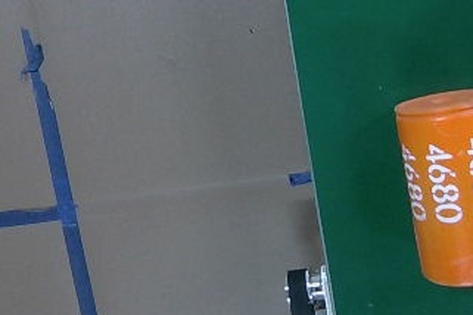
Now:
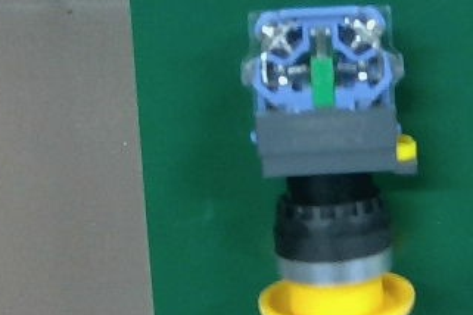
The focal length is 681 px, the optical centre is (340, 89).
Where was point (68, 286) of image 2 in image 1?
out of view
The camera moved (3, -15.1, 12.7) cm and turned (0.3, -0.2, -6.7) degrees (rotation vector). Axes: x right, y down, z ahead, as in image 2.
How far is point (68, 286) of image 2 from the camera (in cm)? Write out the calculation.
Same point in image 1: out of view, so can't triangulate
Estimated depth ≈ 26.5 cm
